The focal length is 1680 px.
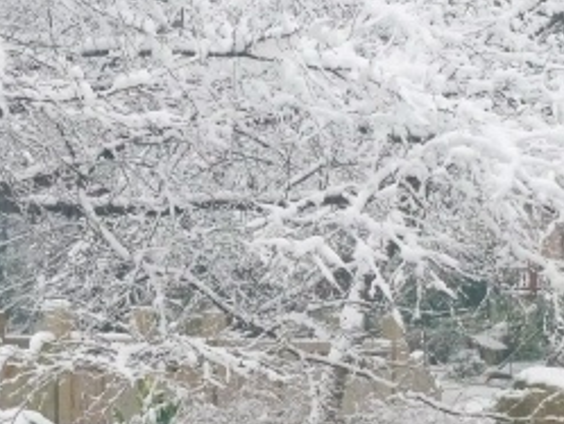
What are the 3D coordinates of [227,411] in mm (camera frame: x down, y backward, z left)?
(1288, -10804, 351)

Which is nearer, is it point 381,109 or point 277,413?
point 381,109

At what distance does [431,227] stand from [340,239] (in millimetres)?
860

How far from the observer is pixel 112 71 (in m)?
8.38

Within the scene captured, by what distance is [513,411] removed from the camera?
645 inches

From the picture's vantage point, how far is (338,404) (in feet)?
38.1

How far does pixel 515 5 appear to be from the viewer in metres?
9.63

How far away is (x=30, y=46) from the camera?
313 inches

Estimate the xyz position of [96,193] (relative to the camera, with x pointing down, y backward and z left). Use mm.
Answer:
(-99, -9120, 1012)

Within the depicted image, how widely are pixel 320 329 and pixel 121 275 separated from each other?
2.01 meters

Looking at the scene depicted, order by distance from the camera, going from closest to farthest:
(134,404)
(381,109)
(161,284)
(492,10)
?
(381,109), (161,284), (492,10), (134,404)

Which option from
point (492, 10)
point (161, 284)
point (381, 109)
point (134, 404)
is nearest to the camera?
point (381, 109)

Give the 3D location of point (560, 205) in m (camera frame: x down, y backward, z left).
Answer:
(-0.02, -6.27, -1.03)

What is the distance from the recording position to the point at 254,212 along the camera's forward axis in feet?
28.5

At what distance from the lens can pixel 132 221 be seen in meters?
9.58

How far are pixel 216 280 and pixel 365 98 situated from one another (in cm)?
356

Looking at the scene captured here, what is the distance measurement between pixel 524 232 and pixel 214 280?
12.2ft

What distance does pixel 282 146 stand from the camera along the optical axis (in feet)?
28.4

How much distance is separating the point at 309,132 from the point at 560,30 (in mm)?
4285

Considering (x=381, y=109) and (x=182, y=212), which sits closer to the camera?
(x=381, y=109)

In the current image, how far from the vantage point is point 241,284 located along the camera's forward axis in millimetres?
10233

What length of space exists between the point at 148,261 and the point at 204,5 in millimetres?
1982
